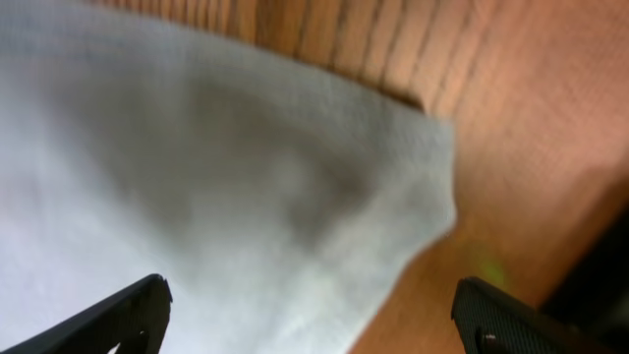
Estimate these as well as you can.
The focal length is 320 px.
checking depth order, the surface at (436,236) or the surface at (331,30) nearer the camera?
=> The surface at (331,30)
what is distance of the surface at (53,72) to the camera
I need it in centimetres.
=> Roughly 9.4cm
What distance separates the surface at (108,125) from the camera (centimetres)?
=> Roughly 10.3cm
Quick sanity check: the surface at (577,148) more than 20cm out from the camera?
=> No
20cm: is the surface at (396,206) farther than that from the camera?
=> No
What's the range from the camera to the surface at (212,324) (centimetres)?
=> Roughly 15.7cm
